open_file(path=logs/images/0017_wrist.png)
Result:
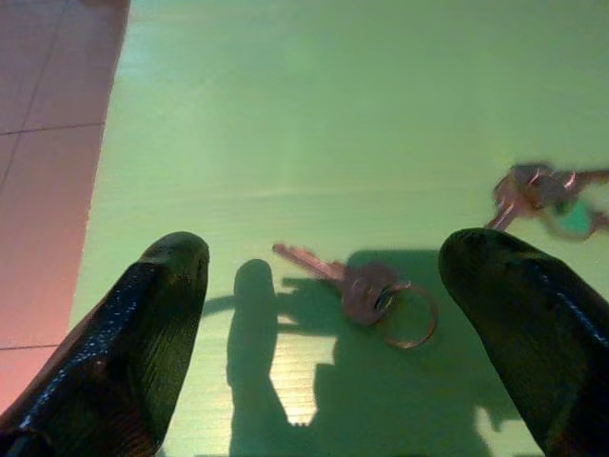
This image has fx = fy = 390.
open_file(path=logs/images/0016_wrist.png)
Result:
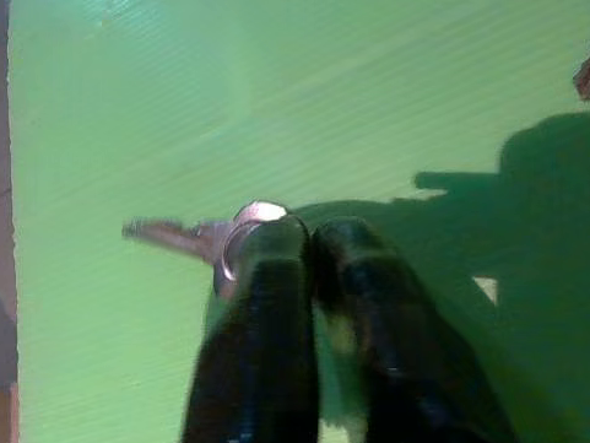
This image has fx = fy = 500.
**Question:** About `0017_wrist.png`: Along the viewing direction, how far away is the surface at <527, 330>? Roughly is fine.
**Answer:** 7 centimeters

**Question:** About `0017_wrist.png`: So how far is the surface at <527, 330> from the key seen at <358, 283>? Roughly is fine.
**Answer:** 7 centimeters

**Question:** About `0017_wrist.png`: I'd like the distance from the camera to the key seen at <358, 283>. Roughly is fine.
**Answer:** 14 centimeters

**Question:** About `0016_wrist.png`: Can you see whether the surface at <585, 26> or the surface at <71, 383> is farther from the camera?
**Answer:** the surface at <71, 383>

